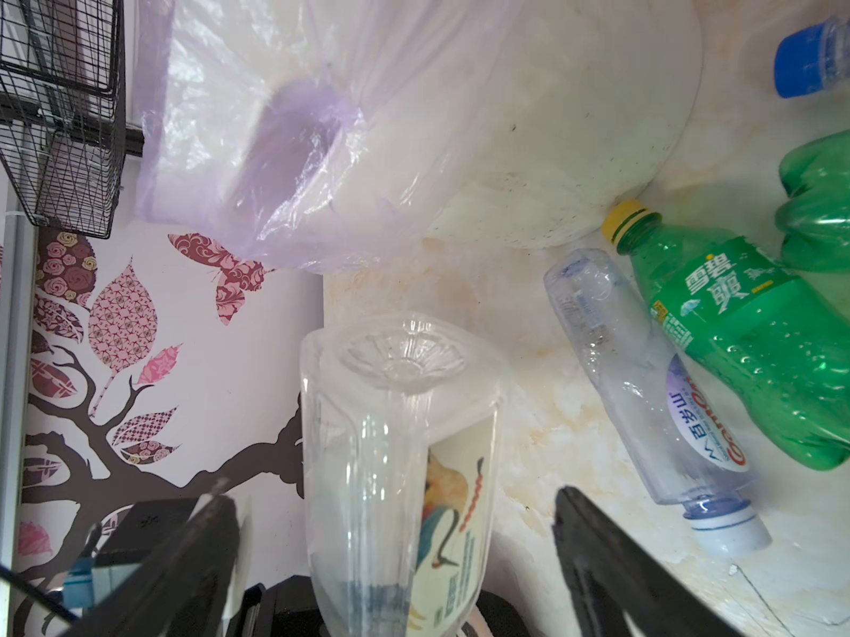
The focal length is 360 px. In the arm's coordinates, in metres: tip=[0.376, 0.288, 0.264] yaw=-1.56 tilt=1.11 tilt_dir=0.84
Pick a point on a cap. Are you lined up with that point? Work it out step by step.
Cap: at (731, 535)
Where the gripper would land if lowered straight down: (460, 491)
Error right in the picture ≈ 0.012 m
Error up in the picture ≈ -0.048 m
Picture right, in the arm's axes = (cos(yaw), sin(yaw)) = (cos(-1.56), sin(-1.56)) = (0.011, -1.000)
Picture up, in the arm's axes = (-sin(yaw), cos(yaw)) = (1.000, 0.011)
Move = error right × picture right + error up × picture up = 0.012 × (0.011, -1.000) + (-0.048) × (1.000, 0.011) = (-0.048, -0.013) m
Target = tip + move = (0.376, 0.288) + (-0.048, -0.013) = (0.328, 0.275) m
Length of the move = √((-0.048)² + (-0.013)²) = 0.050 m
Lined up (within 0.02 m)? 0.050 ≥ 0.02, so no
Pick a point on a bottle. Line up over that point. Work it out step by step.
Bottle: at (688, 457)
Where the gripper would land if lowered straight down: (460, 491)
Error right in the picture ≈ 0.003 m
Error up in the picture ≈ -0.011 m (measured in the arm's xy plane; from this camera angle, the point appears above the landing spot)
Picture right, in the arm's axes = (cos(yaw), sin(yaw)) = (cos(-1.56), sin(-1.56)) = (0.011, -1.000)
Picture up, in the arm's axes = (-sin(yaw), cos(yaw)) = (1.000, 0.011)
Move = error right × picture right + error up × picture up = 0.003 × (0.011, -1.000) + (-0.011) × (1.000, 0.011) = (-0.011, -0.003) m
Target = tip + move = (0.376, 0.288) + (-0.011, -0.003) = (0.365, 0.285) m
Length of the move = √((-0.011)² + (-0.003)²) = 0.011 m
Lined up already (within 0.02 m)? 0.011 < 0.02, so yes
